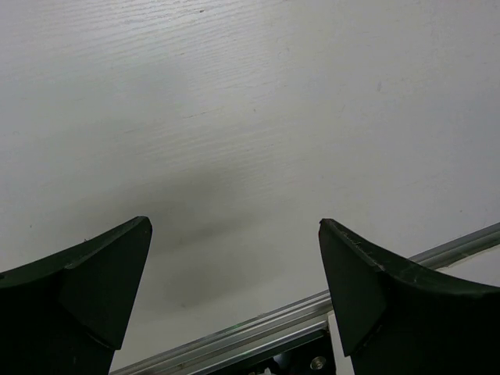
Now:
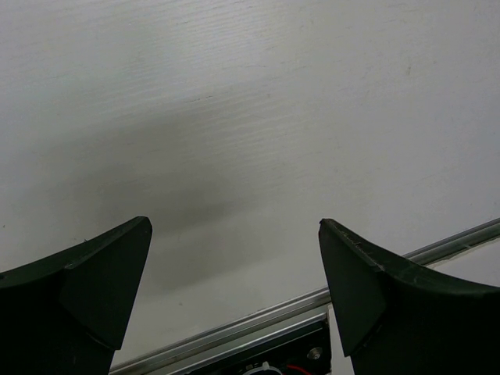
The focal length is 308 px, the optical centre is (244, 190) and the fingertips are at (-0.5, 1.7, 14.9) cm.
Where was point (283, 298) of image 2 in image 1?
[285, 304]
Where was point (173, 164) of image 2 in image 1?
[173, 173]
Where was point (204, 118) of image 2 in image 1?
[199, 131]
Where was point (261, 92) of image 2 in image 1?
[248, 108]
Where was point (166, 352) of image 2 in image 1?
[172, 359]
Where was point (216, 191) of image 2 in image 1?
[214, 198]
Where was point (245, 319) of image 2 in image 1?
[248, 327]
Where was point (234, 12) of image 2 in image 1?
[222, 44]
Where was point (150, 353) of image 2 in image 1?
[155, 358]
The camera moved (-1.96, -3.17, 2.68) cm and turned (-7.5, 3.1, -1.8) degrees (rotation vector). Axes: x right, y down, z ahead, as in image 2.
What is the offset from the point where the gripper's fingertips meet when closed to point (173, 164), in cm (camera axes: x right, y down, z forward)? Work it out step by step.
Match in image 1: (173, 173)
Lens distortion: small
Without the rotation = (173, 173) rotated by (7.5, -3.1, 1.8) degrees = (155, 129)
Parallax in y = 129 - 164 = -35 px
Pixels from centre = 129 - 190 = -61 px
Depth = (focal length * move down - pixels from centre * move ahead) / parallax = (308 * (-3.17) - (-61) * 2.68) / (-35) = (-976.36 - (-163.48)) / (-35) = -812.88 / (-35) = 23.2 cm
Right of the camera = (x - centre x) * depth / focal length = (173 - 244) * 23.2 / 308 = -5.3 cm
Down from the camera = (y - centre y) * depth / focal length = (164 - 190) * 23.2 / 308 = -2.0 cm
From the fingertips = (right, down, depth) - fingertips = (-5.3, -2.0, 23.2) - (-0.5, 1.7, 14.9) = (-4.8, -3.7, 8.3) cm
Would closing now pinch that exact spot? no
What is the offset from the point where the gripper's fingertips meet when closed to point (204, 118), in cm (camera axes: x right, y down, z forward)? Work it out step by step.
Match in image 1: (199, 131)
Lens distortion: small
Without the rotation = (199, 131) rotated by (7.5, -3.1, 1.8) degrees = (183, 85)
Parallax in y = 85 - 118 = -33 px
Pixels from centre = 85 - 190 = -105 px
Depth = (focal length * move down - pixels from centre * move ahead) / parallax = (308 * (-3.17) - (-105) * 2.68) / (-33) = (-976.36 - (-281.4)) / (-33) = -694.96 / (-33) = 21.1 cm
Right of the camera = (x - centre x) * depth / focal length = (204 - 244) * 21.1 / 308 = -2.7 cm
Down from the camera = (y - centre y) * depth / focal length = (118 - 190) * 21.1 / 308 = -4.9 cm
From the fingertips = (right, down, depth) - fingertips = (-2.7, -4.9, 21.1) - (-0.5, 1.7, 14.9) = (-2.2, -6.6, 6.2) cm
Would closing now pinch that exact spot? no
